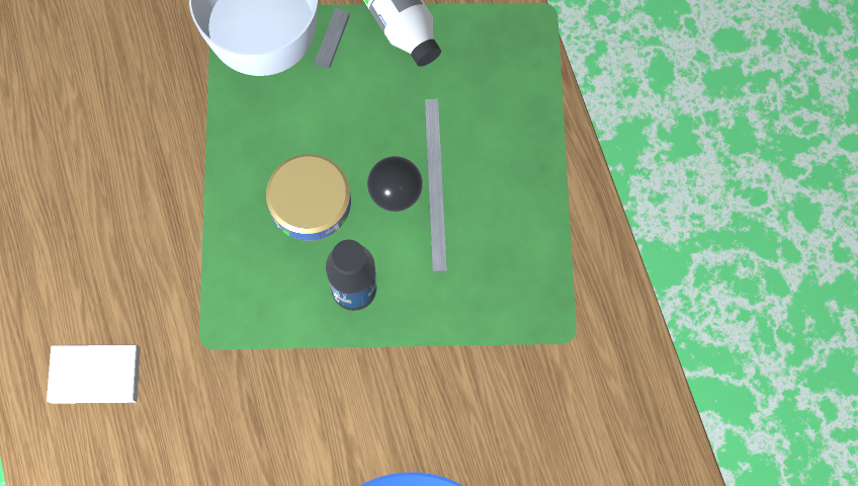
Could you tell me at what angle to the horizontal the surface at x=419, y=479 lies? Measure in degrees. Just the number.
35

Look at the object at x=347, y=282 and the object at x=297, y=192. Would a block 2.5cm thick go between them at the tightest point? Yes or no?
yes

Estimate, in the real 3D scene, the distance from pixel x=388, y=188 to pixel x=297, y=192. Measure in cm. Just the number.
9.3

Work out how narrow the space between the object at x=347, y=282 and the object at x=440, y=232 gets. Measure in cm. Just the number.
5.9

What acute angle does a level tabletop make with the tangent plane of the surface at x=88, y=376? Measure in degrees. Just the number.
0

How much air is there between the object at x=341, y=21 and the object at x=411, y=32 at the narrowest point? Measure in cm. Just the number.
2.0

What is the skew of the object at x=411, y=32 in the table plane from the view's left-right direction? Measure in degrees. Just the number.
60

